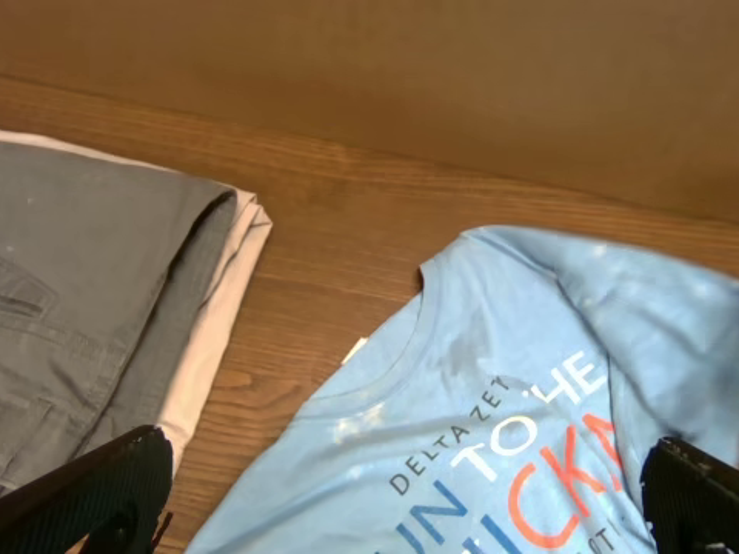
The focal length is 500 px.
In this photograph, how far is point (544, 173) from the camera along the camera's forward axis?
0.498 meters

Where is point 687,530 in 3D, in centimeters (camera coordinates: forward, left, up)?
(7.8, -5.3, -4.2)

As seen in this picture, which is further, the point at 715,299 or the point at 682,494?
the point at 715,299

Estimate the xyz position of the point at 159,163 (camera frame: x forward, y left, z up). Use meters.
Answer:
(0.505, 0.203, 0.110)

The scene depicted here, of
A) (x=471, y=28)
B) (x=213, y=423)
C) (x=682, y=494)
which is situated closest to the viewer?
(x=682, y=494)

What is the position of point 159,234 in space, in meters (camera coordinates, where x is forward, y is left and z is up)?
(0.375, 0.151, 0.031)

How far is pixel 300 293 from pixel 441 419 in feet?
0.531

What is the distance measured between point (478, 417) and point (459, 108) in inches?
10.61

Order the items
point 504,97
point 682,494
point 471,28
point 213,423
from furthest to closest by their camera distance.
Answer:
point 504,97 > point 213,423 > point 471,28 > point 682,494

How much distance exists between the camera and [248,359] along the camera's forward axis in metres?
0.418

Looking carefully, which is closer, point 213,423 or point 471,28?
point 471,28

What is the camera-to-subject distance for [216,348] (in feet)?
1.352

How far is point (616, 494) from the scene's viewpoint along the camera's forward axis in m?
0.376

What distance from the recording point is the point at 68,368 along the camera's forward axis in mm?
340

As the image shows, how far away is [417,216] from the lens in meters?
0.489

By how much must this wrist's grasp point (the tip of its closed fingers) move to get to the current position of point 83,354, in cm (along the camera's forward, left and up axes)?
(24.9, 19.4, -1.7)

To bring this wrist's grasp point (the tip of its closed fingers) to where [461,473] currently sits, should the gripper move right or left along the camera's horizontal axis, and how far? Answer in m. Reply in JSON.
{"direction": "right", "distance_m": 0.064}

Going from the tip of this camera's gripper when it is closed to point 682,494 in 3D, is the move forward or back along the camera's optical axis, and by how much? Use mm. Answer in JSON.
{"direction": "back", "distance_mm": 17}

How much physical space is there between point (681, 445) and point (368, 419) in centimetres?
33.3

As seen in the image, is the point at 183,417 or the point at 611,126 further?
the point at 611,126

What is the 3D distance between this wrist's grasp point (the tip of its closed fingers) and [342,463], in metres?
0.309

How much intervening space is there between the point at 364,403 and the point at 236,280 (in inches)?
5.89

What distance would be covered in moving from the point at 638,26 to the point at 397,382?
0.320m

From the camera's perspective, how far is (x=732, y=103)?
0.370 metres

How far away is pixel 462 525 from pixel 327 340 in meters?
0.179

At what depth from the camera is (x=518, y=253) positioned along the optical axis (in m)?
0.469

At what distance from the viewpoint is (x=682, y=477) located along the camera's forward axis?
0.256ft
